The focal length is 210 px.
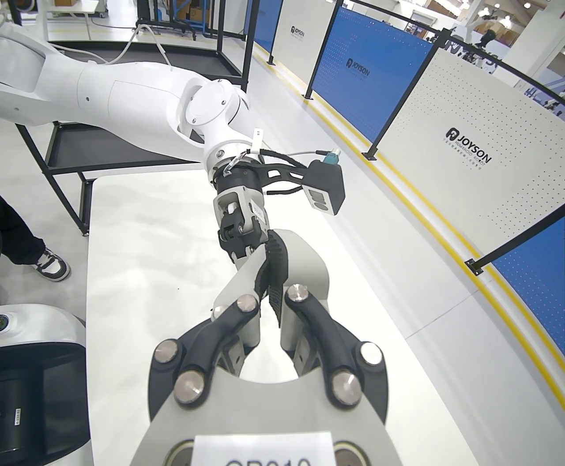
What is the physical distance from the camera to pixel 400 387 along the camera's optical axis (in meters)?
0.40

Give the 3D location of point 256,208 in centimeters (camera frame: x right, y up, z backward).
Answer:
(-2.1, 2.7, -24.9)

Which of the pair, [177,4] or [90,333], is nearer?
[90,333]

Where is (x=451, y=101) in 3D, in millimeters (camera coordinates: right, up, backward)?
(1226, 913, -1371)

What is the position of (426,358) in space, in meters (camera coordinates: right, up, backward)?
(0.776, -0.637, -1.053)

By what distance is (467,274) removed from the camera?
4.765ft

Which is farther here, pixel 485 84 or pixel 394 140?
pixel 394 140

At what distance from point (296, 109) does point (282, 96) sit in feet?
1.01

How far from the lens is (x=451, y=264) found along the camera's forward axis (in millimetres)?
1481

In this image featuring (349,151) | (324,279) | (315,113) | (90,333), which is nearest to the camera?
(324,279)

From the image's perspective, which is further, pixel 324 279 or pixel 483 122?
pixel 483 122

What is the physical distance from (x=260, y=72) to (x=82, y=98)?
325.8 cm

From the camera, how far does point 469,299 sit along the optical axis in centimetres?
133.7

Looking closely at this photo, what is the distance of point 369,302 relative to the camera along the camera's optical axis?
0.50 m

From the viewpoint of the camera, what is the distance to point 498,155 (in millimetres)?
1239

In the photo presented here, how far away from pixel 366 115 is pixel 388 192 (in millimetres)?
782

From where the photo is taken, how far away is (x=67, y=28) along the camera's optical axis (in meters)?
2.19

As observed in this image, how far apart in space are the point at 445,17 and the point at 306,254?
3.16 metres

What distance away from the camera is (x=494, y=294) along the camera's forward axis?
1.38 m

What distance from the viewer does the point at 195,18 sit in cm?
283.6

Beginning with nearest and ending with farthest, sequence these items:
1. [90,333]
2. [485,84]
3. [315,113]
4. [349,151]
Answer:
[90,333] → [485,84] → [349,151] → [315,113]

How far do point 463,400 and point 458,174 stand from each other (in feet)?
4.55

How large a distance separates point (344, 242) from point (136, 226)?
3.820ft
